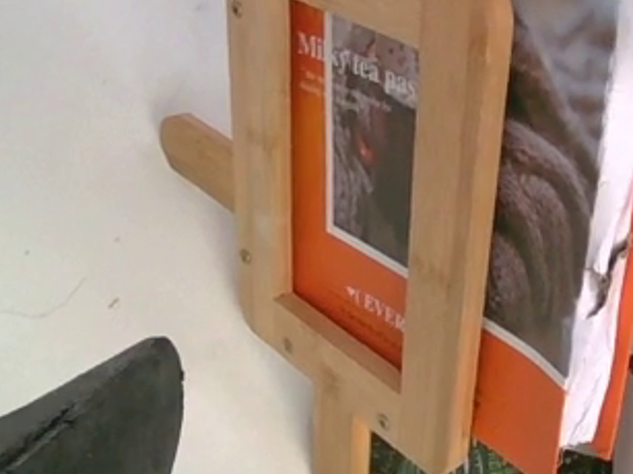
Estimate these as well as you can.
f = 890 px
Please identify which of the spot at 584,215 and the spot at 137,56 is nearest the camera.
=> the spot at 584,215
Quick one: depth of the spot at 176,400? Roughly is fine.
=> 6 inches
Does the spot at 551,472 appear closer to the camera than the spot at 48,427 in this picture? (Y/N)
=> N
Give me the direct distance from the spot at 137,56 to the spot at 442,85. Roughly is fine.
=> 10 inches
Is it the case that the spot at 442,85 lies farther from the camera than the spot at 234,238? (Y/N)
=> N
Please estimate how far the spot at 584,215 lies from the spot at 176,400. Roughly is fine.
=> 6 inches
